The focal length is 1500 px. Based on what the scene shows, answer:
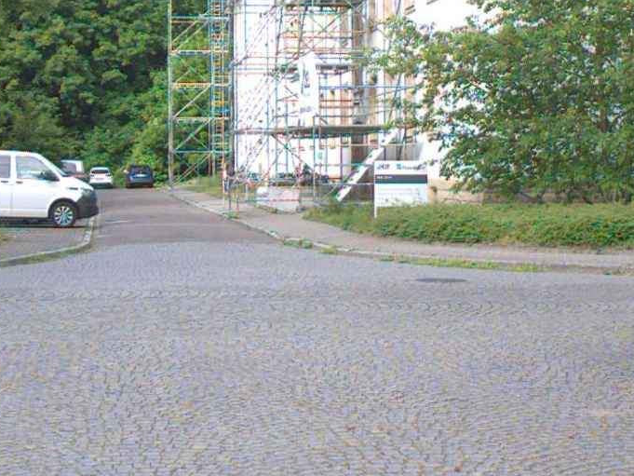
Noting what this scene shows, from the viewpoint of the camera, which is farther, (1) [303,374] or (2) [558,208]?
(2) [558,208]

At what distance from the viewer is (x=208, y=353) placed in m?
12.4

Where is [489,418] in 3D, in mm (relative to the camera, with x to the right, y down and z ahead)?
(1059, 1056, 9277)

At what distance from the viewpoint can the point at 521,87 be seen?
29.0m

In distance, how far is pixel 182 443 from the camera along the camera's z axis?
844 centimetres

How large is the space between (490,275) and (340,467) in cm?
1436

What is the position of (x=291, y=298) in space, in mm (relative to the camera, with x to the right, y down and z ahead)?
(-283, 657, 17179)

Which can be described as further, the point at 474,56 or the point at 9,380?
the point at 474,56

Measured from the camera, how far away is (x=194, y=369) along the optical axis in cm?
1144

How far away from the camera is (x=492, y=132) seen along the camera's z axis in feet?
101

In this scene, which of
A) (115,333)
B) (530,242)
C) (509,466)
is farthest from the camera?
(530,242)

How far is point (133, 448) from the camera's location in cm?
829

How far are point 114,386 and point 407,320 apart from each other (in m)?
4.96

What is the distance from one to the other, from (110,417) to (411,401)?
1.98 meters

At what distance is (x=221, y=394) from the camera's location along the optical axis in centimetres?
1020

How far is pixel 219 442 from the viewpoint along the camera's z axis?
8.60 metres

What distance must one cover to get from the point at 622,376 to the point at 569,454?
3303 millimetres

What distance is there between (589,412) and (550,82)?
19.7 metres

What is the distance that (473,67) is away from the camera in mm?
29455

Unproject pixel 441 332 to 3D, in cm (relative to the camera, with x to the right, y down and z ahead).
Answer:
(118, 84, 1419)

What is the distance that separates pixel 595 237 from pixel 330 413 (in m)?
16.8

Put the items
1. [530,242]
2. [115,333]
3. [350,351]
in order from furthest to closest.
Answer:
[530,242]
[115,333]
[350,351]

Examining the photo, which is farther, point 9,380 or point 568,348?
point 568,348
